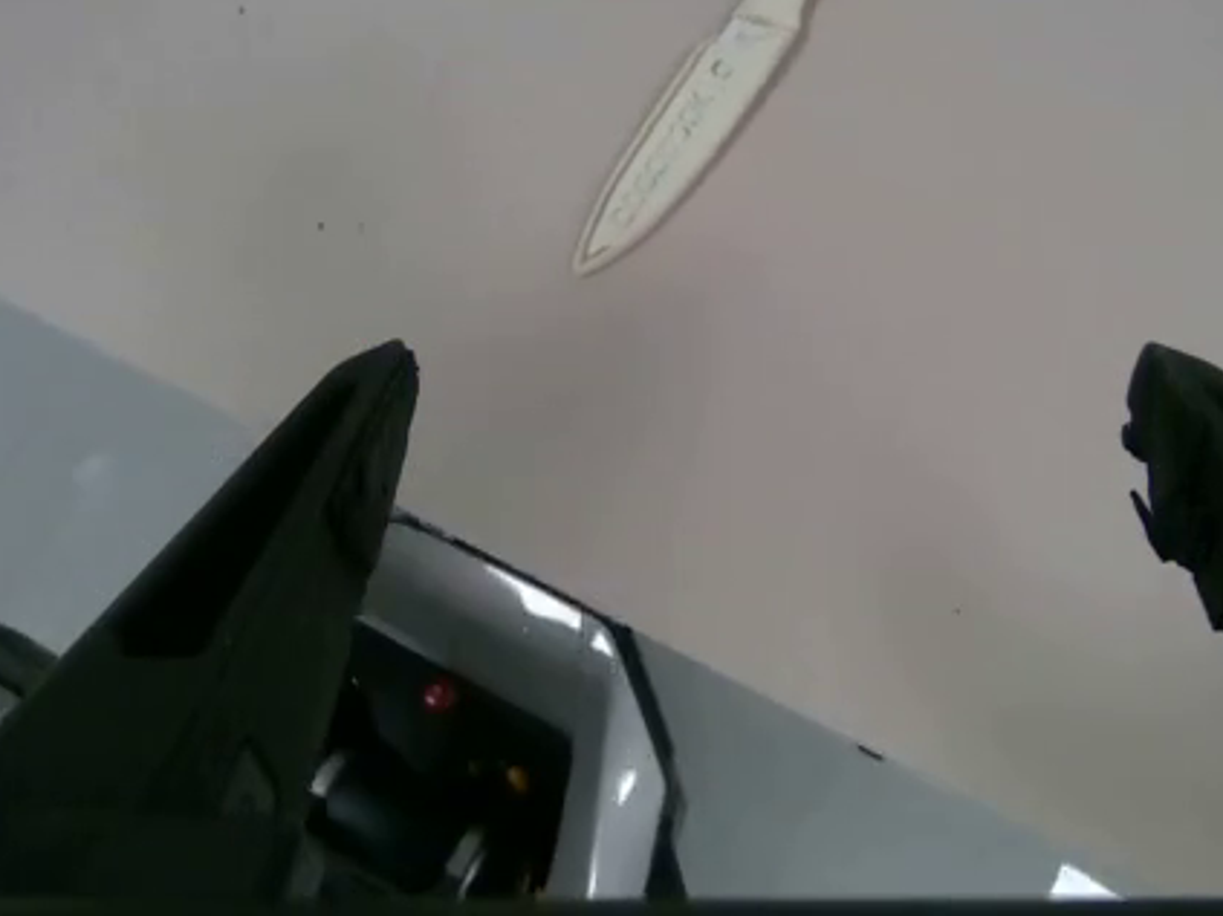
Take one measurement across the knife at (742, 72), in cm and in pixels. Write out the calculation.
Physical span: about 2.8 cm
Edges: (702, 42), (767, 91)
Apparent span = sqrt((767 - 702)^2 + (91 - 42)^2) = 81 px
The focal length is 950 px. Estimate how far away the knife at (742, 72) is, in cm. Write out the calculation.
Distance from the camera = focal length * physical span / apparent span = 950 * 2.8 / 81 = 32.8 cm
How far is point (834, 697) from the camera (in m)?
0.28
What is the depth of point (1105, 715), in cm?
27.0
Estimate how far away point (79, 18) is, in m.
0.36
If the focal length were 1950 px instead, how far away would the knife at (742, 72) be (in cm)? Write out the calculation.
Distance from the camera = focal length * physical span / apparent span = 1950 * 2.8 / 81 = 67.4 cm
